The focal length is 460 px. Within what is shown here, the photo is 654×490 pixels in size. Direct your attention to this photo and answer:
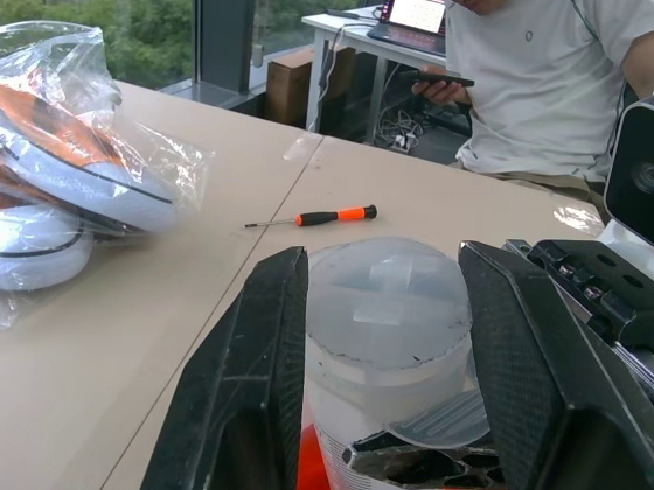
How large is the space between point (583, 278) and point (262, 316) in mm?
95

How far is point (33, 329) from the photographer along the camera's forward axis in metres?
0.29

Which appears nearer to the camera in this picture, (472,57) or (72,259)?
(72,259)

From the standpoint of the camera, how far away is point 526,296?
71mm

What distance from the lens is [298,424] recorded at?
0.07m

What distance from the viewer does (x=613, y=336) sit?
4.46 inches

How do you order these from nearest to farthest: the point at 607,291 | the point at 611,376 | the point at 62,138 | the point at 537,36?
the point at 611,376 < the point at 607,291 < the point at 62,138 < the point at 537,36

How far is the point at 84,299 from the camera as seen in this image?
1.024 ft

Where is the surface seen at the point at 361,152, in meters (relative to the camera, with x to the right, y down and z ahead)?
(0.045, -0.119, 0.588)

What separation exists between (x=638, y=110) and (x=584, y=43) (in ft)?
3.10

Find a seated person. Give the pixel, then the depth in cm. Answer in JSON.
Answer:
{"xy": [540, 58], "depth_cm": 92.9}

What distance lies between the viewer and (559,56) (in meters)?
0.91

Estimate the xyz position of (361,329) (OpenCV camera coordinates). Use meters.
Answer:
(0.008, 0.020, 0.108)

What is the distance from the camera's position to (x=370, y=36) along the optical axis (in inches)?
54.90

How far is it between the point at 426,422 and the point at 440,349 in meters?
0.02

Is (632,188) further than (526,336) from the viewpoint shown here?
Yes

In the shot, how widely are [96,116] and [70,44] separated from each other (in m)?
0.13

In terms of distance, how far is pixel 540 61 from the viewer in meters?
0.93
